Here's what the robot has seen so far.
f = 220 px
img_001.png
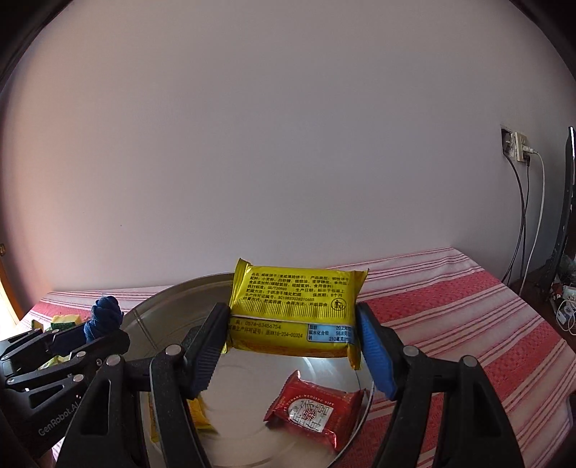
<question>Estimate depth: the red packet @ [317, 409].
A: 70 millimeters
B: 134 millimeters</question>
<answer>B</answer>
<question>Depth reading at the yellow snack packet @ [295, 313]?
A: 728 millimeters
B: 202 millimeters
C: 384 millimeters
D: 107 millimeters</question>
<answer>D</answer>
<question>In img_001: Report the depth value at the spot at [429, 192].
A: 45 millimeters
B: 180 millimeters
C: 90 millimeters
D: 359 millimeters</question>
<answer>D</answer>
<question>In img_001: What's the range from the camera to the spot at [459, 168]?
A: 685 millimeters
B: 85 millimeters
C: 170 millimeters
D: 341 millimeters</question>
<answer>D</answer>
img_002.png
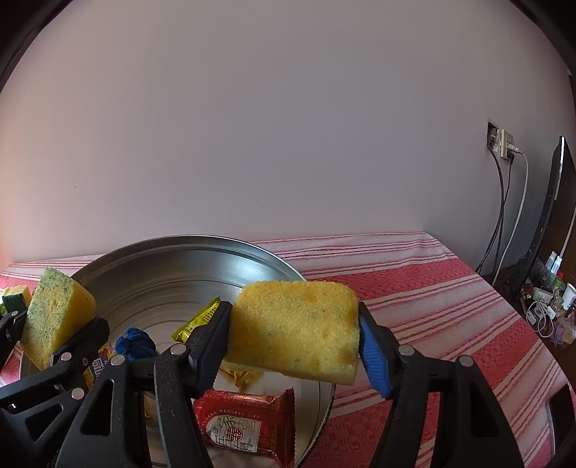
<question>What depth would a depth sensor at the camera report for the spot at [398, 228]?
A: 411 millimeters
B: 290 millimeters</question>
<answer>A</answer>
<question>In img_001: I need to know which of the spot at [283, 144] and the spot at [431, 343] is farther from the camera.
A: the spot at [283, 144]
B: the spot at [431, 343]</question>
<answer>A</answer>
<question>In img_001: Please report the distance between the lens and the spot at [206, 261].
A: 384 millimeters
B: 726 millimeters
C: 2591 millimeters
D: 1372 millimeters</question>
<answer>A</answer>
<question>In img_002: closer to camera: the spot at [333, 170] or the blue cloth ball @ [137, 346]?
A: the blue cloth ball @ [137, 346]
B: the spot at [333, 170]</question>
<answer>A</answer>
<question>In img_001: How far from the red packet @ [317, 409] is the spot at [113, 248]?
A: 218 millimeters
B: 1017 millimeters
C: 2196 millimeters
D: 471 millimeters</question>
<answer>D</answer>
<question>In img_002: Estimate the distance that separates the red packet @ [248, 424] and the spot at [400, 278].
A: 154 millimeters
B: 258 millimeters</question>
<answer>B</answer>
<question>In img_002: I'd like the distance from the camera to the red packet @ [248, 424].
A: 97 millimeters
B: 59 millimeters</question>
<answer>A</answer>
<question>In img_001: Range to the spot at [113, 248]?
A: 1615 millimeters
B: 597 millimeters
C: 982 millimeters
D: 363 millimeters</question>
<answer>D</answer>
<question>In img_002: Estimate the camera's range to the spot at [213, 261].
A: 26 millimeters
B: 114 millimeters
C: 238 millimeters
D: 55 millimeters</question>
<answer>C</answer>
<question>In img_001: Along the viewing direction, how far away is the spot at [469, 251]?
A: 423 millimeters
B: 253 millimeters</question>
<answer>A</answer>
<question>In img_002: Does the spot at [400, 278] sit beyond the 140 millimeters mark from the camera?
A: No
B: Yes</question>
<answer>B</answer>
